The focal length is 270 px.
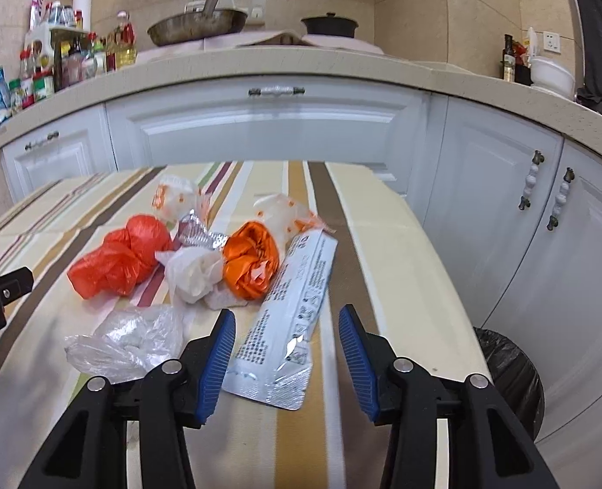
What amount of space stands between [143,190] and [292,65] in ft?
1.262

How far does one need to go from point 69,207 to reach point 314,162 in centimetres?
42.2

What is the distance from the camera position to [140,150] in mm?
505

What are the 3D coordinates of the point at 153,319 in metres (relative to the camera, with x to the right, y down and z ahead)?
(-0.077, 0.040, 0.121)

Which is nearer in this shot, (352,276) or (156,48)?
(352,276)

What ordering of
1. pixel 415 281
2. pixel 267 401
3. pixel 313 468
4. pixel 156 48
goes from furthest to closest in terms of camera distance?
pixel 156 48, pixel 415 281, pixel 267 401, pixel 313 468

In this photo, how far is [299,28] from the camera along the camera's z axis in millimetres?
837

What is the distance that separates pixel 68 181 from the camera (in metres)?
0.422

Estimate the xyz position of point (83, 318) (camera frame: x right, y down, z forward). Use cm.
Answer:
(-16.6, 5.6, 14.9)

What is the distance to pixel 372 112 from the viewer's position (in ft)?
1.915

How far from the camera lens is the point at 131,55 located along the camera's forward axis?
0.572m

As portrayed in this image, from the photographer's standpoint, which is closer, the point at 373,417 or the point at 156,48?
the point at 373,417

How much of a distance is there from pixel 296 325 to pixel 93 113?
2.057 feet

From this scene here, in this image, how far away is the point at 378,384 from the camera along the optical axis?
7.2 cm

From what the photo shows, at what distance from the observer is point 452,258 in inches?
24.85

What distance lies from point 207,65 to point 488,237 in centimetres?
70.1

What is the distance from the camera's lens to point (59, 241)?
231 mm

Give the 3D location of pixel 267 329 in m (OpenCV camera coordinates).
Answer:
(-0.018, 0.046, 0.139)

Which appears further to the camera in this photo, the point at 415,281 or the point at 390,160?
the point at 390,160

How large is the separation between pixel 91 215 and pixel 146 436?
0.356m

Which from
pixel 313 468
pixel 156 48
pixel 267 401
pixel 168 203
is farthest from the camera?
pixel 156 48

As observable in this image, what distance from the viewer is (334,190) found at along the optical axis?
342 millimetres

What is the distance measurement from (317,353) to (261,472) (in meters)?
0.076
